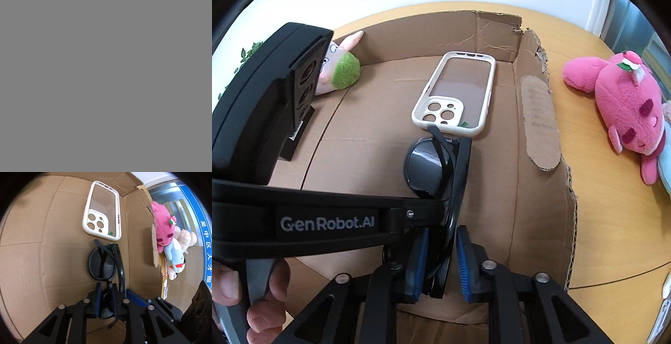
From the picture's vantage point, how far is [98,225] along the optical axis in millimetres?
125

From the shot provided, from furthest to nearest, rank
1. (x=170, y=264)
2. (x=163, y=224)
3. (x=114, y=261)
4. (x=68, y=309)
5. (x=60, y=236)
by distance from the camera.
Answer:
(x=170, y=264) → (x=163, y=224) → (x=114, y=261) → (x=60, y=236) → (x=68, y=309)

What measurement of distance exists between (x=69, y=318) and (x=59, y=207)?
0.483 feet

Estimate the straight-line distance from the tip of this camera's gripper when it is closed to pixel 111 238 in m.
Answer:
0.079

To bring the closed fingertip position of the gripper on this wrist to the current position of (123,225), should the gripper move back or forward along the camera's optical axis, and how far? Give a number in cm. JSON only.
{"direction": "forward", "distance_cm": 3.9}

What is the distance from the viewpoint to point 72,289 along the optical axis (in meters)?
0.104

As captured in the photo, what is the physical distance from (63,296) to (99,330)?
10.5 centimetres

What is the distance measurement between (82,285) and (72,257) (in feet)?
0.141

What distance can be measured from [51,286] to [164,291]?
1.893 ft

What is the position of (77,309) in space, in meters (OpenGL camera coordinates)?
(-0.027, -0.042, -0.063)

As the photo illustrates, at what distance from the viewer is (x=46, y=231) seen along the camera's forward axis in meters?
0.081

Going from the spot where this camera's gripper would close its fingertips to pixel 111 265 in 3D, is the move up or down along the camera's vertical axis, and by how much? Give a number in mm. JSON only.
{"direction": "up", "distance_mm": 31}

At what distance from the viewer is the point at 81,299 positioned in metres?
0.111

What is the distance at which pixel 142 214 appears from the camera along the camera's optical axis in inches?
5.61

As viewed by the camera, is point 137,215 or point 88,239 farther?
point 137,215

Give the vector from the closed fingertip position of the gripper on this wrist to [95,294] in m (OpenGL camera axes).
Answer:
(-0.013, -0.001, 0.041)

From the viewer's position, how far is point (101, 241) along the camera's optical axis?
5.25 inches

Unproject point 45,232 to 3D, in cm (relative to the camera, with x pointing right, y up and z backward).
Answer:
(-8.1, 4.2, -8.0)

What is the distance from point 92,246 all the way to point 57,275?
0.219ft

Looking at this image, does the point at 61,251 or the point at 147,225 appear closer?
the point at 61,251

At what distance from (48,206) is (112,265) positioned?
141 millimetres

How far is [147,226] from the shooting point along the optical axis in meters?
0.137

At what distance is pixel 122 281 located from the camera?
116 mm

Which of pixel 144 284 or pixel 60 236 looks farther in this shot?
pixel 144 284

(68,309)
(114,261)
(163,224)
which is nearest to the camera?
(68,309)

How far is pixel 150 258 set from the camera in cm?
13.8

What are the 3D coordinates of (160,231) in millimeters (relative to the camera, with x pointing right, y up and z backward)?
(180, 108, -214)
